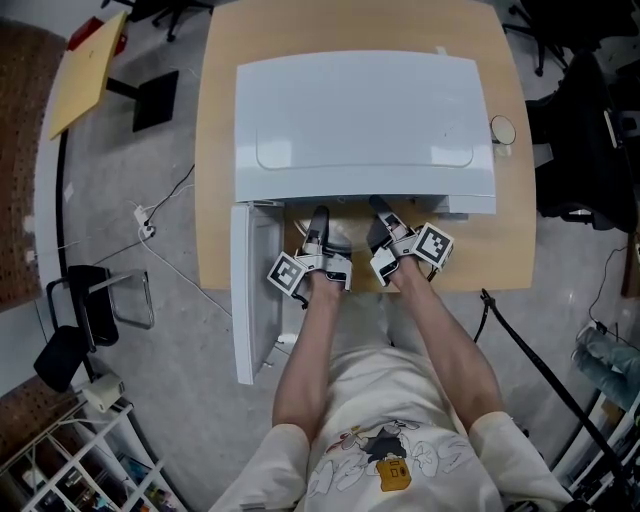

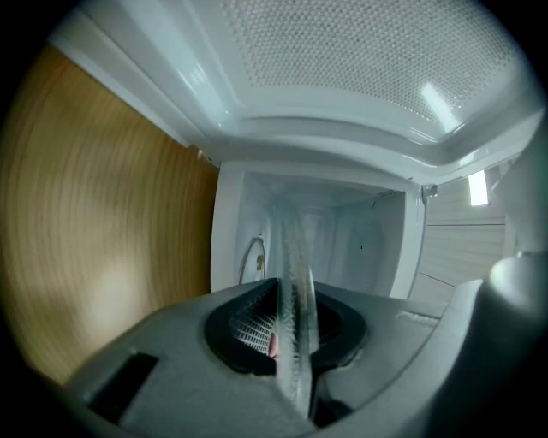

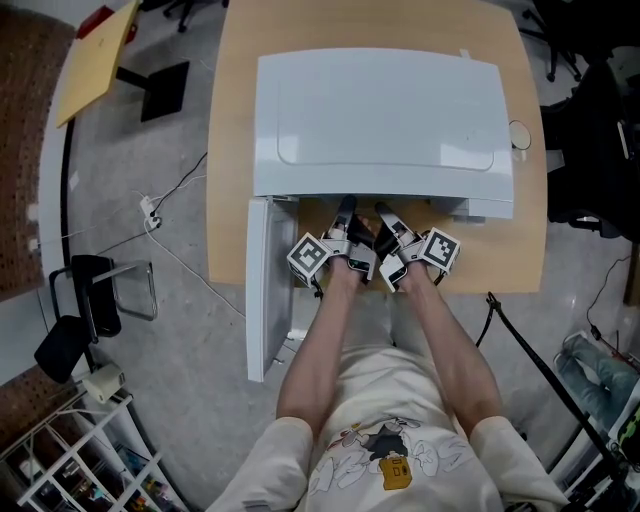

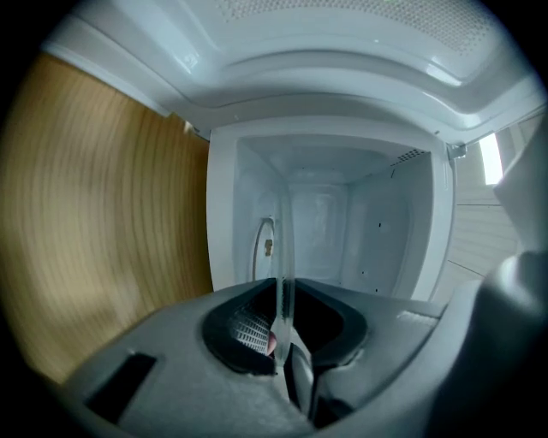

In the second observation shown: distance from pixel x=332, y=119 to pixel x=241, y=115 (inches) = 2
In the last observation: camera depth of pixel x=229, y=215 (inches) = 4
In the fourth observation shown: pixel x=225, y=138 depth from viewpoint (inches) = 4
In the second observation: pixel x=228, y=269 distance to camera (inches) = 5
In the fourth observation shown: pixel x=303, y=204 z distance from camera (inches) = 14
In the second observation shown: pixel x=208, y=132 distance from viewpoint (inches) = 3
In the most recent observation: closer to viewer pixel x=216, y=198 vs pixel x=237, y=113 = pixel x=237, y=113
